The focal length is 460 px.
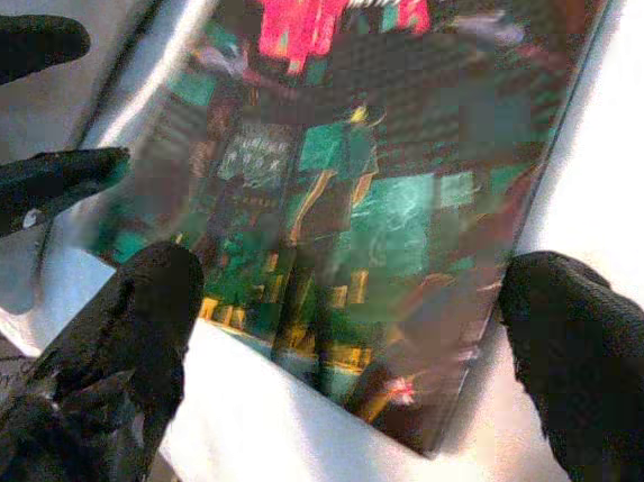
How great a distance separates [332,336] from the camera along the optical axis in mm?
117

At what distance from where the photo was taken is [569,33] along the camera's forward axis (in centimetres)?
9.8

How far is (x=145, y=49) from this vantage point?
0.746 ft

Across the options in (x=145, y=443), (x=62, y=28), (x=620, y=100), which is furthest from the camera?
(x=62, y=28)

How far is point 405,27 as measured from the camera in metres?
0.123

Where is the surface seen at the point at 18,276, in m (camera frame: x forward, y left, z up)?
(0.242, 0.165, -0.020)

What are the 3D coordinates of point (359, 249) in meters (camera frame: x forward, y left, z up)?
(0.118, -0.010, -0.002)

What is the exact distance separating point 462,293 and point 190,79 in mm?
142

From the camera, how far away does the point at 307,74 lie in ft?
0.472

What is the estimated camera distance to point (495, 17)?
107 millimetres

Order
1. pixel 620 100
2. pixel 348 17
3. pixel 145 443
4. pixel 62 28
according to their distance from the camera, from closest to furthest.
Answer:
pixel 145 443, pixel 620 100, pixel 348 17, pixel 62 28

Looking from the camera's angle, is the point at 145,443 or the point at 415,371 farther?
the point at 415,371

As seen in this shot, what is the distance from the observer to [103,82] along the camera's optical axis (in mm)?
233

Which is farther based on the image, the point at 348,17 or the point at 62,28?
the point at 62,28

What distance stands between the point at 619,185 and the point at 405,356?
5.9cm

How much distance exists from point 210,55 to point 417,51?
0.094 metres

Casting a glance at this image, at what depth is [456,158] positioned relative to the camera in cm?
10.6

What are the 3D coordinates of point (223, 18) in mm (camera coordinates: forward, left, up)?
(177, 40, 89)

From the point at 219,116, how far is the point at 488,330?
0.118 m

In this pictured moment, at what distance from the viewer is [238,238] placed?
14.5 cm

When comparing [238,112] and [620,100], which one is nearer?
[620,100]

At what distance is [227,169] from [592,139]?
0.359 ft

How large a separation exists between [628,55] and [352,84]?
0.067 meters
